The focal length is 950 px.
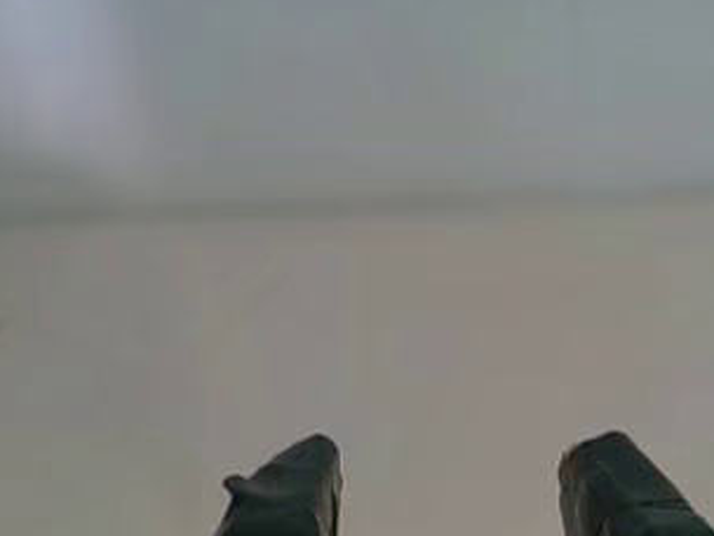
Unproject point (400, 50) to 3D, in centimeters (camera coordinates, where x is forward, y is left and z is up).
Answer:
(88.7, -3.9, 19.5)

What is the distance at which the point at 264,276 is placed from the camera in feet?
2.780

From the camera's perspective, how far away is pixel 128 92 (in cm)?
92.8

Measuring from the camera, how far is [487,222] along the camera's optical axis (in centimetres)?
90.0

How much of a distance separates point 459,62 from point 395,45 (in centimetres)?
5.9

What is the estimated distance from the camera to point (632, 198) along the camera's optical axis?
917 millimetres

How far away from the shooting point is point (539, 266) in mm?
822

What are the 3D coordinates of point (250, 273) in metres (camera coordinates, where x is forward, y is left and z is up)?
(0.854, 0.095, -0.006)

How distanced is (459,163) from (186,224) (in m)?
0.273

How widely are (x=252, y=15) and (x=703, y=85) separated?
410mm

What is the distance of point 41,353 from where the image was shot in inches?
31.09

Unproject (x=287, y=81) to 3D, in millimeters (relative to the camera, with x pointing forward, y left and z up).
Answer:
(909, 65, 172)

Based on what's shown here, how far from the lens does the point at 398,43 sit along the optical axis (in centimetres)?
88.5

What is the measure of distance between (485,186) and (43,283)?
0.425 metres

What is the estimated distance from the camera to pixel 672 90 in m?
0.882

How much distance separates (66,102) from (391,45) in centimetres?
31.6

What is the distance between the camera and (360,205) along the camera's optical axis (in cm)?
95.4

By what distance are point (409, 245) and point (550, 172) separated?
0.524 ft
